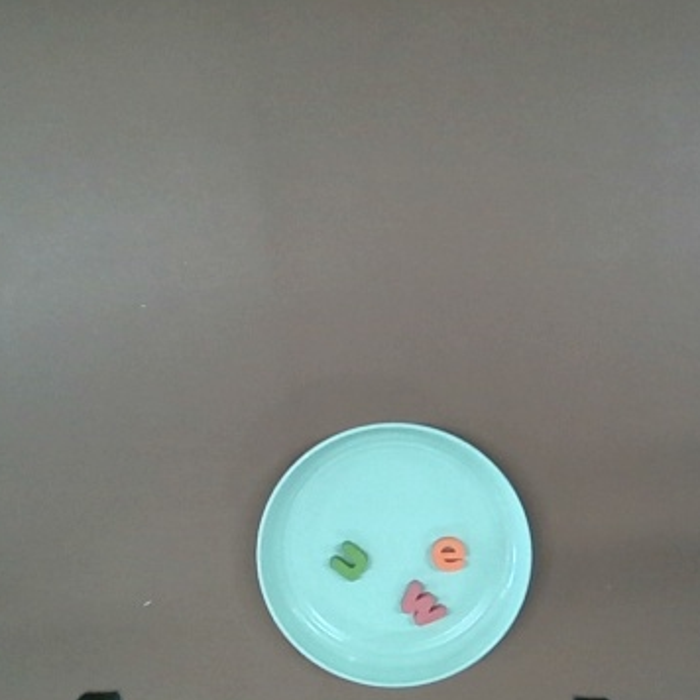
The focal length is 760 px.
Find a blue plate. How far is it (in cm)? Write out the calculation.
Location: (384, 488)
Opposite edges: (258, 555), (531, 555)
Apparent size = 531 − 258 = 273 px
Real size ≈ 19.7 cm
Distance = focal length × real size / apparent size = 760 × 19.7 / 273 = 54.8 cm
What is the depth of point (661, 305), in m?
0.539
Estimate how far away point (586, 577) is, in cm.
57.2
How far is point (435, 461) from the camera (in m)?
0.551
